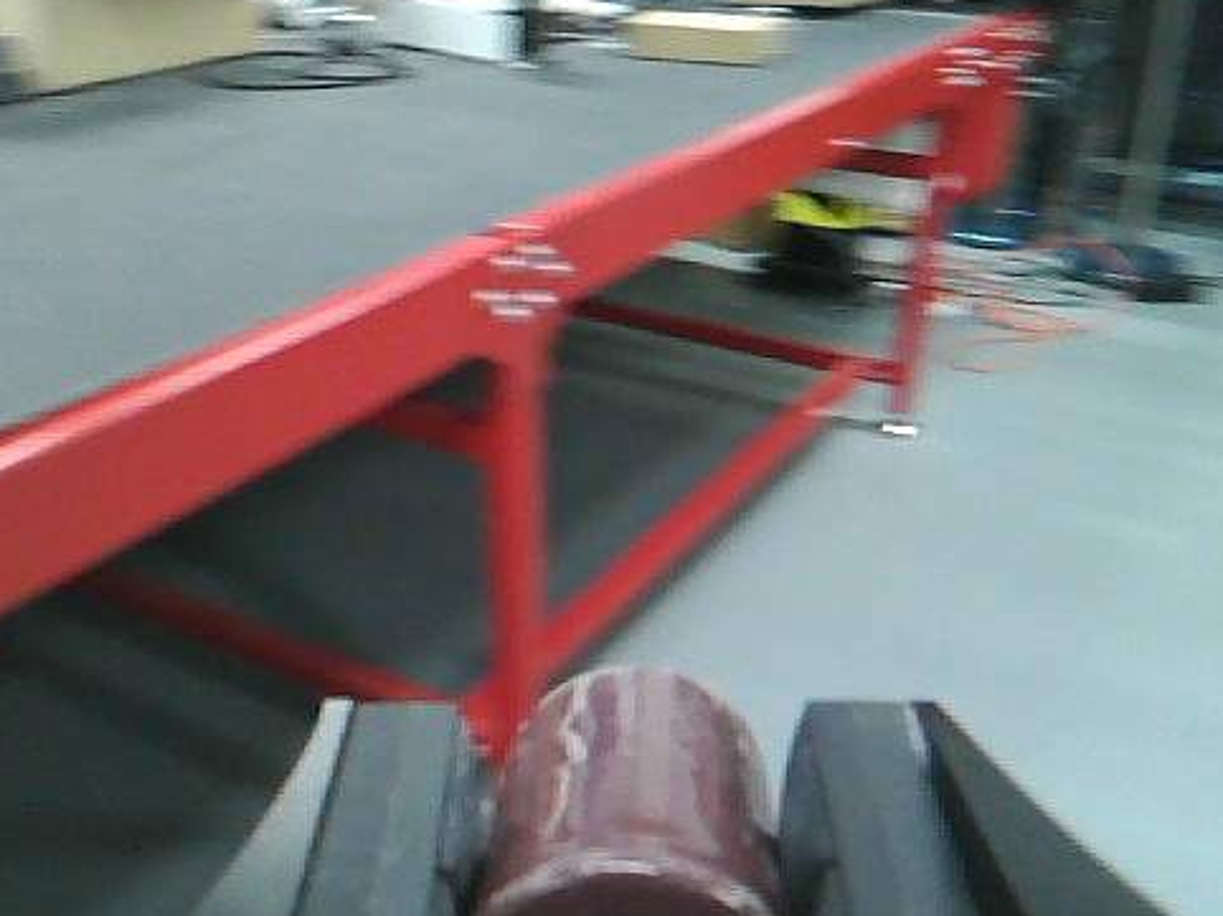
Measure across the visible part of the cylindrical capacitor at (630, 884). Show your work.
True span ≈ 2.5 cm
Edge pixels: (483, 884), (777, 884)
Span in the image = 777 − 483 = 294 px
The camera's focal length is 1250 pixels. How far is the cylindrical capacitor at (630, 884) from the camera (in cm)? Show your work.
Depth = focal length × true span / span in the image = 1250 × 2.5 / 294 = 10.6 cm
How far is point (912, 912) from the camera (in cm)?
9.3
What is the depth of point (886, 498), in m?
2.23
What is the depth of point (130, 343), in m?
0.96
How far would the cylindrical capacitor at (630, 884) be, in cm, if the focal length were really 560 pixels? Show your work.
Depth = focal length × true span / span in the image = 560 × 2.5 / 294 = 4.8 cm
